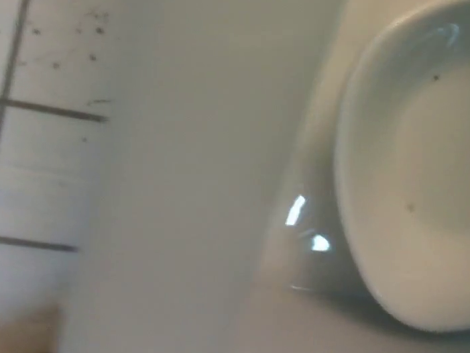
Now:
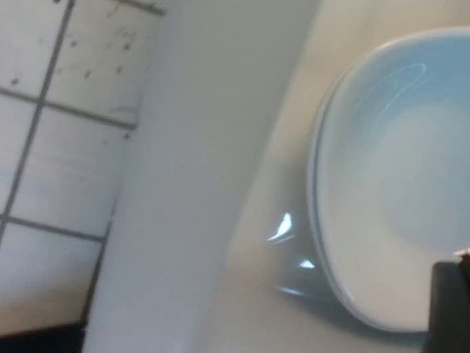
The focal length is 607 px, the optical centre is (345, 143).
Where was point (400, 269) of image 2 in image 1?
[431, 263]
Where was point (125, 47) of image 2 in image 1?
[98, 31]
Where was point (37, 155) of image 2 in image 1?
[6, 163]
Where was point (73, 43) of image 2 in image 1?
[34, 29]
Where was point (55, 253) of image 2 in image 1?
[39, 271]
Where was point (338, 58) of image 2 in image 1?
[347, 26]
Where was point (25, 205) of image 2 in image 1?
out of view
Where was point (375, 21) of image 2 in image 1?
out of view
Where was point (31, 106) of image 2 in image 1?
out of view
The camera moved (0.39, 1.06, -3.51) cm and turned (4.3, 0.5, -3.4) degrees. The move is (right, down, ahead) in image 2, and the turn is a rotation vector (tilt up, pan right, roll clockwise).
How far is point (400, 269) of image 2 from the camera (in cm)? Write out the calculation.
Match in image 1: (431, 263)
Lens distortion: small
Corrected for the turn = (431, 263) rotated by (-4.3, -0.5, 3.4) degrees = (418, 316)
Parallax in y = 316 - 269 = 47 px
Pixels from centre = 316 - 143 = 173 px
Depth = (focal length * move down - pixels from centre * move ahead) / parallax = (607 * 1.06 - 173 * (-3.51)) / 47 = (643.42 - (-607.23)) / 47 = 1250.65 / 47 = 26.6 cm
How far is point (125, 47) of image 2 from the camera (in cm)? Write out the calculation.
Match in image 1: (98, 31)
Lens distortion: small
Corrected for the turn = (98, 31) rotated by (-4.3, -0.5, 3.4) degrees = (100, 63)
Parallax in x = 100 - 125 = -25 px
Pixels from centre = 100 - 345 = -245 px
Depth = (focal length * move right - pixels from centre * move ahead) / parallax = (607 * 0.39 - (-245) * (-3.51)) / (-25) = (236.73 - 859.95) / (-25) = -623.22 / (-25) = 24.9 cm
